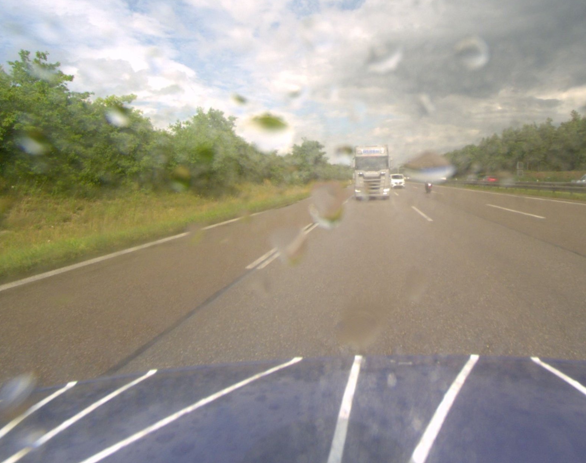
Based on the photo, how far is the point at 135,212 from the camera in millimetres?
18576

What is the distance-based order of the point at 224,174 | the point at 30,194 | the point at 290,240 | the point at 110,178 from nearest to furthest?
1. the point at 290,240
2. the point at 30,194
3. the point at 110,178
4. the point at 224,174

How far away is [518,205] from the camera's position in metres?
15.6

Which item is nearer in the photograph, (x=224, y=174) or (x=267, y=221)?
(x=267, y=221)

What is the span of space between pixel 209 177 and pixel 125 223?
35.9 ft

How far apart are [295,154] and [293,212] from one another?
152 ft

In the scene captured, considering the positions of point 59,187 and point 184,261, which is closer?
point 184,261

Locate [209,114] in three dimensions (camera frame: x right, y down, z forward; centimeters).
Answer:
(-775, -1136, 3413)

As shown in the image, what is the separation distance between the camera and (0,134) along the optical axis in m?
13.9

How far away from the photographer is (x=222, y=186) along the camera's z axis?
29724 millimetres

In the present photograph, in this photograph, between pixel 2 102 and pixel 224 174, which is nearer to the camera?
pixel 2 102

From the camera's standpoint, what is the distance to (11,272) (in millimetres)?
7566

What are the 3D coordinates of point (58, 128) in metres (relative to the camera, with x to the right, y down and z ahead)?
(-10.15, -4.73, 17.16)

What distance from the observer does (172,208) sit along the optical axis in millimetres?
21773

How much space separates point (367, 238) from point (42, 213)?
1292 cm

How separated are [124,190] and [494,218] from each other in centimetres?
1864

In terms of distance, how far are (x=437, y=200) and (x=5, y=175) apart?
21.5m

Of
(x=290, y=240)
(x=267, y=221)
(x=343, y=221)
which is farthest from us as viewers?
(x=267, y=221)

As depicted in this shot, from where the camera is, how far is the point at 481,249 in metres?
6.99

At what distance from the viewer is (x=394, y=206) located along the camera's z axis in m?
18.4

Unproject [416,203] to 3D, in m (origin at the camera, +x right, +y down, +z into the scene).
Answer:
(7.57, -1.65, 19.77)

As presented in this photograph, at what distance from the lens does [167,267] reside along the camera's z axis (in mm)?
7507

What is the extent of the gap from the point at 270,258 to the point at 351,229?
4.28 meters
